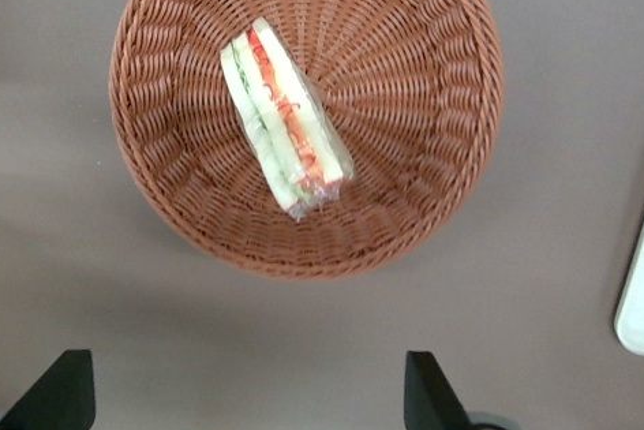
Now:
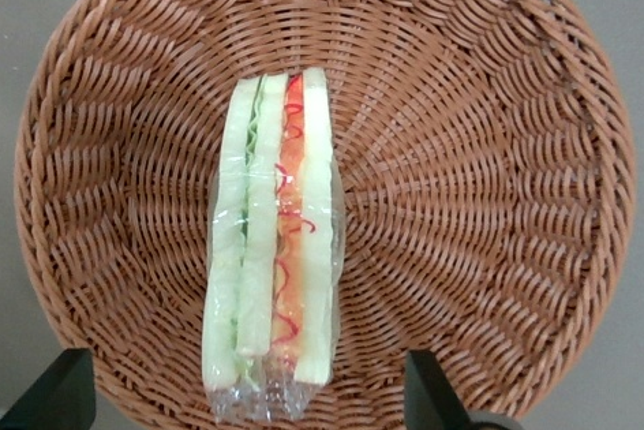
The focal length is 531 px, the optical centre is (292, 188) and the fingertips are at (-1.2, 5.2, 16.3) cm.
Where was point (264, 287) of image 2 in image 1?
[287, 147]
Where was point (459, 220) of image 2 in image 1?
[403, 89]
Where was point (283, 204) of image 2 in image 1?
[277, 102]
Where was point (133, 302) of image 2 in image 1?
[235, 215]
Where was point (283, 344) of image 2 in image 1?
[311, 168]
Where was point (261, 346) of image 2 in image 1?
[300, 175]
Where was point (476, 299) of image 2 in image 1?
[424, 141]
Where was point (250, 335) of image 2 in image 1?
[292, 173]
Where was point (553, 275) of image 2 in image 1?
[466, 110]
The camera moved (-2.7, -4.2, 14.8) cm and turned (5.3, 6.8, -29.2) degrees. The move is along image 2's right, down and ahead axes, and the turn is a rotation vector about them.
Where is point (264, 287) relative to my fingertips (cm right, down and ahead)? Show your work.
Match in image 1: (287, 147)
Lens distortion: small
With the camera's turn undone = (287, 147) rotated by (-5.3, -6.8, 29.2) degrees = (235, 181)
Disparity in y = 181 − 287 = -106 px
Pixels from centre = 181 − 188 = -7 px
Depth = (focal length × move down − pixels from centre × move ahead) / disparity = (531 × (-4.2) − (-7) × 14.8) / (-106) = (-2230.2 − (-103.6)) / (-106) = -2126.6 / (-106) = 20.1 cm
Right of the camera = (x − centre x) × depth / focal length = (264 − 292) × 20.1 / 531 = -1.1 cm
Down from the camera = (y − centre y) × depth / focal length = (287 − 188) × 20.1 / 531 = 3.7 cm
From the fingertips = (right, down, depth) − fingertips = (-1.1, 3.7, 20.1) − (-1.2, 5.2, 16.3) = (0.1, -1.5, 3.8) cm
Is that point where the fingertips would close? no
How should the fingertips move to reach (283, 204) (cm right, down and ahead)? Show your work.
Match in image 1: (277, 102)
Lens distortion: small
With the camera's turn undone = (277, 102) rotated by (-5.3, -6.8, 29.2) degrees = (248, 137)
Disparity in y = 137 − 204 = -67 px
Pixels from centre = 137 − 188 = -51 px
Depth = (focal length × move down − pixels from centre × move ahead) / disparity = (531 × (-4.2) − (-51) × 14.8) / (-67) = (-2230.2 − (-754.8)) / (-67) = -1475.4 / (-67) = 22.0 cm
Right of the camera = (x − centre x) × depth / focal length = (283 − 292) × 22.0 / 531 = -0.4 cm
Down from the camera = (y − centre y) × depth / focal length = (204 − 188) × 22.0 / 531 = 0.7 cm
From the fingertips = (right, down, depth) − fingertips = (-0.4, 0.7, 22.0) − (-1.2, 5.2, 16.3) = (0.8, -4.5, 5.7) cm
Is that point where the fingertips would close? no
